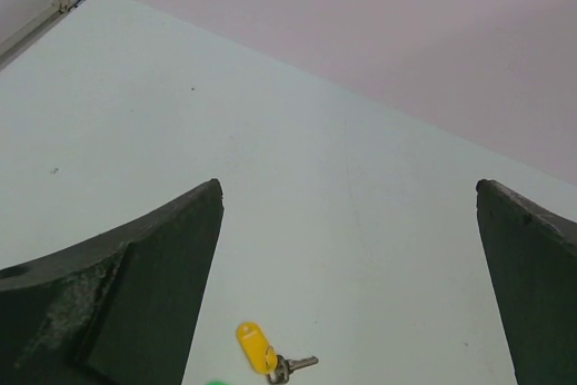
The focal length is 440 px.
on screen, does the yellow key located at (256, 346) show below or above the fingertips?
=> below
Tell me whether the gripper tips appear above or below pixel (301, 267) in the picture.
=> above
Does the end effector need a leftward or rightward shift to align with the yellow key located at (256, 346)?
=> left
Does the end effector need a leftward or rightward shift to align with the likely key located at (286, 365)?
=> left
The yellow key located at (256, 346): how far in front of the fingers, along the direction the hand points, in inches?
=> about 0.8 in
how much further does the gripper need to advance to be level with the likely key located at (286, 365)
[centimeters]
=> about 0.7 cm
